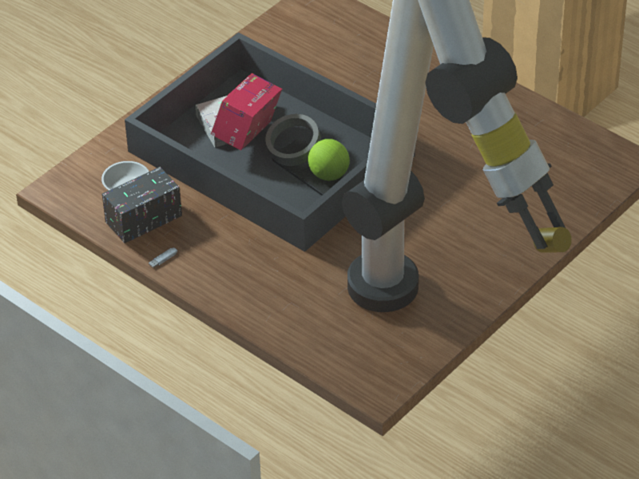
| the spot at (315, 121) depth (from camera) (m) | 3.88 |
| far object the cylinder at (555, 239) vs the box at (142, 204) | box |
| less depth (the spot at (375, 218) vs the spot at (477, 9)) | spot at (375, 218) |
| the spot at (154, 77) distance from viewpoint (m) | 5.26 |
